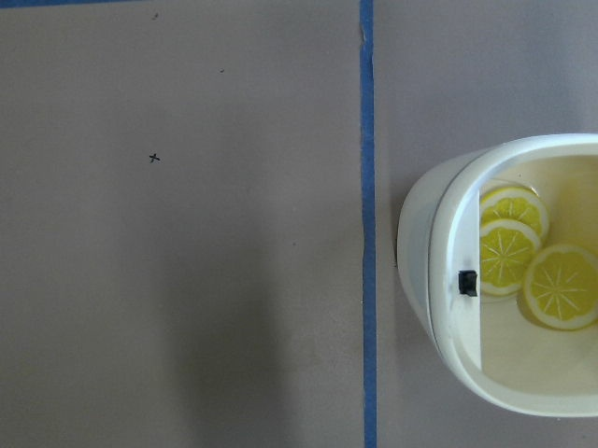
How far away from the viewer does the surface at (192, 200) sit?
0.340 m
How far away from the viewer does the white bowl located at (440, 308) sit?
0.204 m
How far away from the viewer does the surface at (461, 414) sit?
0.347 m
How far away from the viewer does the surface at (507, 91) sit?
0.322 m
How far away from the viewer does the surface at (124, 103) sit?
0.335 m
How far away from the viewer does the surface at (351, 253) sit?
0.339 m
